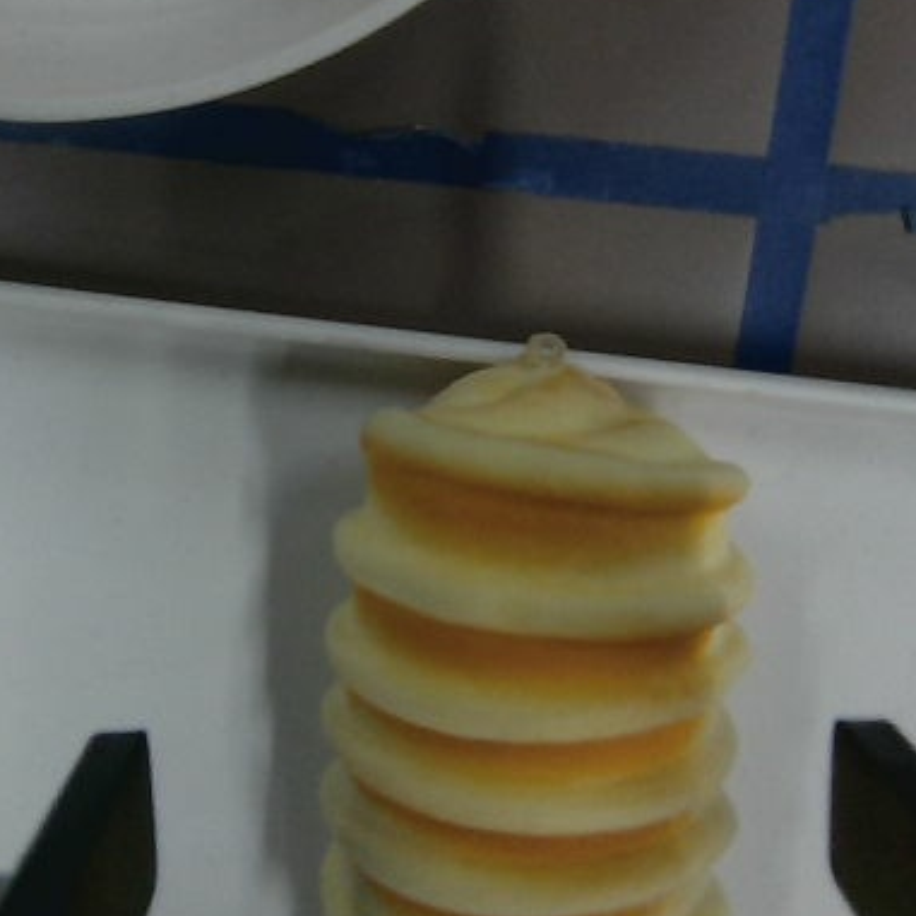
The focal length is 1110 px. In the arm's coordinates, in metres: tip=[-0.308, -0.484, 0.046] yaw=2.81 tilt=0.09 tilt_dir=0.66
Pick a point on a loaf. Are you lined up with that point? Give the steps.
Loaf: pixel (542, 638)
Going straight down, the gripper lands at: (486, 758)
Offset right in the image: about 0.007 m
Offset up in the image: about 0.019 m
Image right, in the arm's axes = (cos(yaw), sin(yaw)) = (cos(2.81), sin(2.81)) = (-0.946, 0.326)
Image up, in the arm's axes = (-sin(yaw), cos(yaw)) = (-0.326, -0.946)
Move = offset right * image right + offset up * image up = 0.007 * (-0.946, 0.326) + 0.019 * (-0.326, -0.946) = (-0.013, -0.016) m
Target = tip + move = (-0.308, -0.484) + (-0.013, -0.016) = (-0.321, -0.500) m
Distance to move = sqrt((-0.013)^2 + (-0.016)^2) = 0.021 m
Lined up (within 0.02 m)? 0.021 >= 0.02, so no
